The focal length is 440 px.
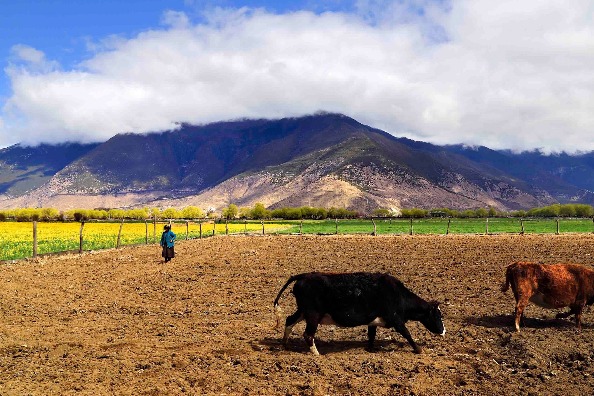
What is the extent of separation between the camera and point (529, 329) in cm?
1015

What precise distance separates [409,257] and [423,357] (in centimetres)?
1497

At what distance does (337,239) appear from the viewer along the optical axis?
38724 millimetres

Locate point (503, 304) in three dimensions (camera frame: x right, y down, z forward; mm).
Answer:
(6167, 3190, 12841)

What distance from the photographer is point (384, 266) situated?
2012cm

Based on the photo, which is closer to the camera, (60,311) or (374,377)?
(374,377)

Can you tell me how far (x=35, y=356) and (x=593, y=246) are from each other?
30.3 m

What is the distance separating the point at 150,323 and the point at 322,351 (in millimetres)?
4784

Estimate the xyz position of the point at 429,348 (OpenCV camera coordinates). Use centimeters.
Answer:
(281, 321, 920)

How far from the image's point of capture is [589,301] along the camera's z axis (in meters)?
10.9

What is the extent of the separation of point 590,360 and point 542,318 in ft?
11.5

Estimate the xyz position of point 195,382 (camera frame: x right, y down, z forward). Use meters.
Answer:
(-1.72, 3.15, 7.56)

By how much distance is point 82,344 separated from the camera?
9.39 metres

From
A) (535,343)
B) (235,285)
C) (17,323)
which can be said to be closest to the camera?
(535,343)

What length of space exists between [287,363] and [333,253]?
710 inches

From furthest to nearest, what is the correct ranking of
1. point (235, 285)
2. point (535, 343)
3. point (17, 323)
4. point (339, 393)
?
point (235, 285)
point (17, 323)
point (535, 343)
point (339, 393)

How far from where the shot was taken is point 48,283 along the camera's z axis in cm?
1652

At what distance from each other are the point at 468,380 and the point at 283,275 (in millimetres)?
11593

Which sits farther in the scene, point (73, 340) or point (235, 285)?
point (235, 285)

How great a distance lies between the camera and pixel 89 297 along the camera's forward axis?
570 inches

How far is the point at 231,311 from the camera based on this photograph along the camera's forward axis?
1259cm

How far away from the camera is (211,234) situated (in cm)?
5250

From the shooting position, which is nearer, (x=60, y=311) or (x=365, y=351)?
(x=365, y=351)
